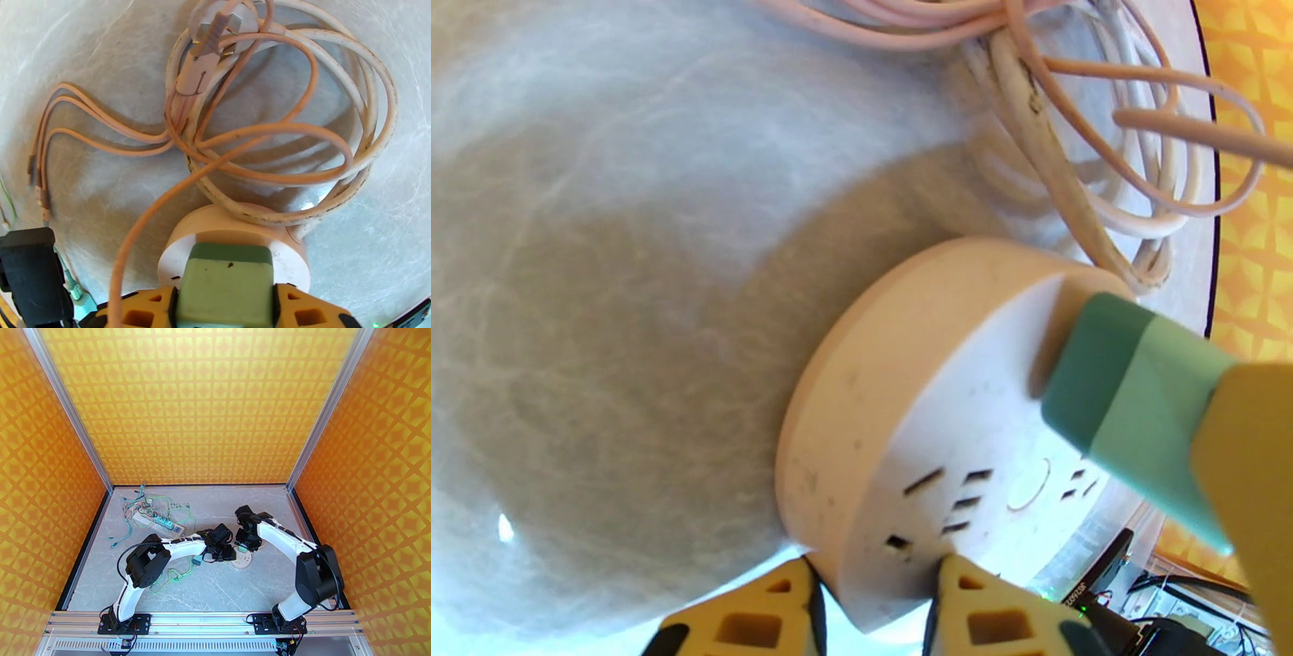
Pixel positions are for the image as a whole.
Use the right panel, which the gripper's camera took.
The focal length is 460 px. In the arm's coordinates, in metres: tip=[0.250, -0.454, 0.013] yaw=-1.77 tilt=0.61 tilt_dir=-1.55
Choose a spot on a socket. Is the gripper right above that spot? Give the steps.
Socket: at (926, 433)
Going straight down, the gripper lands at: (875, 568)
Offset right in the image ~ 0.000 m
Offset up in the image ~ 0.041 m
Image right, in the arm's axes = (cos(yaw), sin(yaw)) = (cos(-1.77), sin(-1.77)) = (-0.198, -0.980)
Image up, in the arm's axes = (-sin(yaw), cos(yaw)) = (0.980, -0.198)
Move = offset right * image right + offset up * image up = 0.000 * (-0.198, -0.980) + 0.041 * (0.980, -0.198) = (0.040, -0.008) m
New position = tip + move = (0.250, -0.454) + (0.040, -0.008) = (0.290, -0.462) m
Length of the move = sqrt(0.040**2 + (-0.008)**2) = 0.041 m
Lined up (within 0.02 m)? 0.041 >= 0.02, so no
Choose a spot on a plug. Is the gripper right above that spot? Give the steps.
Plug: at (1132, 406)
Going straight down, the gripper lands at: (875, 568)
Offset right in the image ~ 0.024 m
Offset up in the image ~ 0.047 m
Image right, in the arm's axes = (cos(yaw), sin(yaw)) = (cos(-1.77), sin(-1.77)) = (-0.198, -0.980)
Image up, in the arm's axes = (-sin(yaw), cos(yaw)) = (0.980, -0.198)
Move = offset right * image right + offset up * image up = 0.024 * (-0.198, -0.980) + 0.047 * (0.980, -0.198) = (0.041, -0.033) m
New position = tip + move = (0.250, -0.454) + (0.041, -0.033) = (0.291, -0.487) m
Length of the move = sqrt(0.041**2 + (-0.033)**2) = 0.053 m
Lined up (within 0.02 m)? 0.053 >= 0.02, so no
